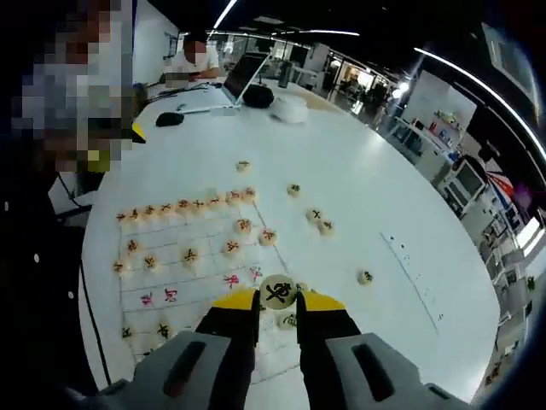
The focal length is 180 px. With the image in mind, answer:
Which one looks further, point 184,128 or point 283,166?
point 184,128

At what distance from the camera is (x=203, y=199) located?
296 millimetres

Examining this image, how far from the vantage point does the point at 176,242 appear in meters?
0.23

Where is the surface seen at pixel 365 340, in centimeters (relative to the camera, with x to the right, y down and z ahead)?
(3.4, 5.1, 4.9)

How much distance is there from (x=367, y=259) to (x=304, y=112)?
1.763 feet

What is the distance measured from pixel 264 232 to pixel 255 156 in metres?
0.22

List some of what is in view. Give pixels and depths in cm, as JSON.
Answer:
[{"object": "bare table", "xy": [384, 196], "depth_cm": 42.5}, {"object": "black mouse", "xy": [169, 119], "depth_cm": 44.7}, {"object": "laptop", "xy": [243, 75], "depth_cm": 59.6}]

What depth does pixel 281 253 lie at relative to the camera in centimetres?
26.1

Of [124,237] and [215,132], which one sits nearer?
[124,237]

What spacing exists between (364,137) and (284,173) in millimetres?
562

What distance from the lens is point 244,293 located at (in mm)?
96

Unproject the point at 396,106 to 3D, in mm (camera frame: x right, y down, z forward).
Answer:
(3219, -2706, 3546)

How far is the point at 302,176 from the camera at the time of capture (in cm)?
39.9

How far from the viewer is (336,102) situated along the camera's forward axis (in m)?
4.40

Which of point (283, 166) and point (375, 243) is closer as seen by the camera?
point (375, 243)

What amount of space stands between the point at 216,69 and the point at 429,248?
173.8cm

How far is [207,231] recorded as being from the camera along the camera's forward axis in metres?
0.26

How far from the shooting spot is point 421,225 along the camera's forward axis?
0.39 metres
